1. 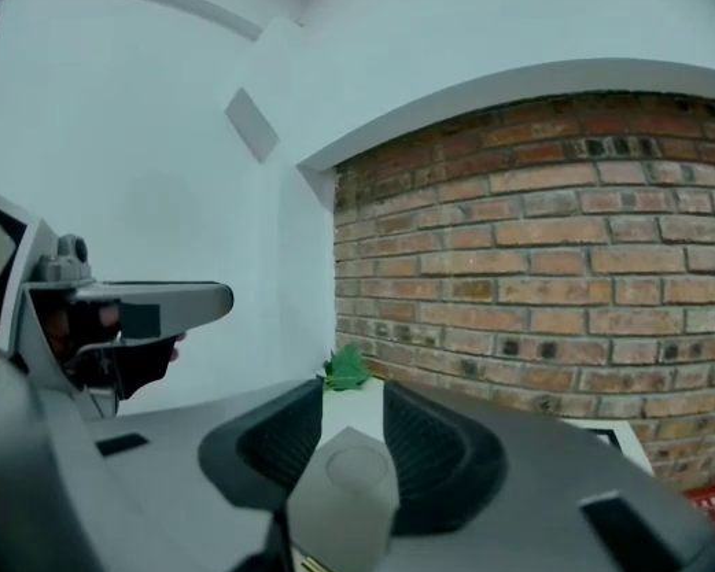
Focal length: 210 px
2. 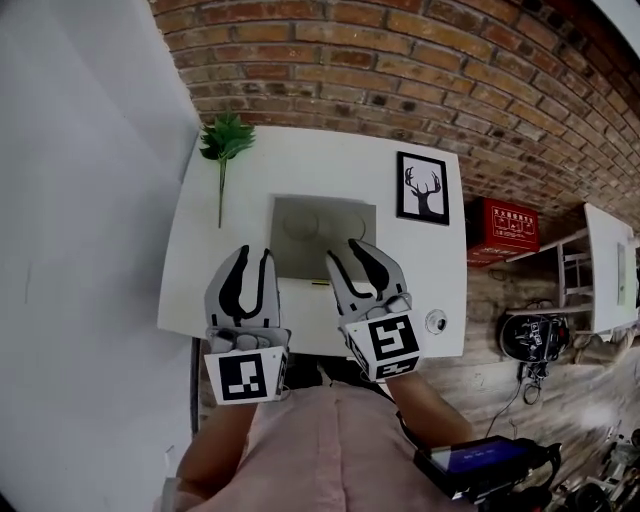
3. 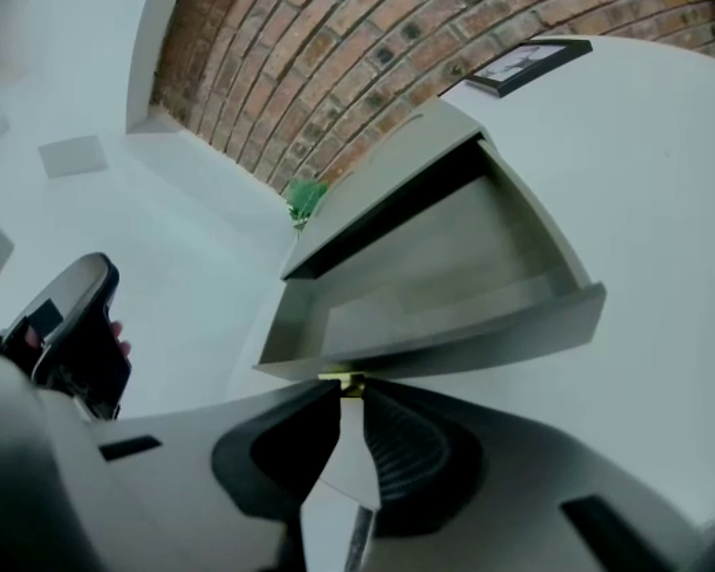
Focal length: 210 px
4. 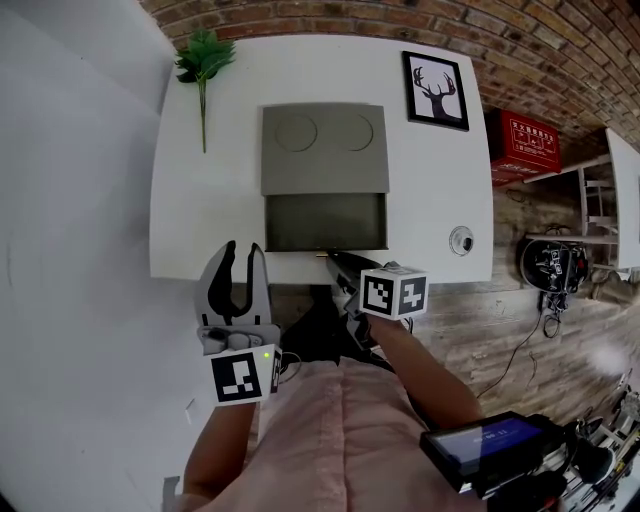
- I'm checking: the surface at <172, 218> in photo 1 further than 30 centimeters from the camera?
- Yes
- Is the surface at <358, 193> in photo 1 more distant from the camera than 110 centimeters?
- No
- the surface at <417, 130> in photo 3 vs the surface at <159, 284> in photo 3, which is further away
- The farther one is the surface at <159, 284> in photo 3.
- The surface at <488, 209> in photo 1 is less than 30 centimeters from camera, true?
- No
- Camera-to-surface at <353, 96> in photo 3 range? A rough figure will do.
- Roughly 37 centimeters.
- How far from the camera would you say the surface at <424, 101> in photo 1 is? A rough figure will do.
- The camera is 33 centimeters from the surface at <424, 101> in photo 1.
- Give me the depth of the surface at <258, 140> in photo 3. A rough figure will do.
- Maybe 48 centimeters.
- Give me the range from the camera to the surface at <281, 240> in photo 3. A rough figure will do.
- It's 61 centimeters away.
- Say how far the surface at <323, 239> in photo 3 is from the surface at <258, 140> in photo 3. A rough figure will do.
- I'd say 54 centimeters.
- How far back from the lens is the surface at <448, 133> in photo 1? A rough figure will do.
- Somewhere near 42 centimeters.
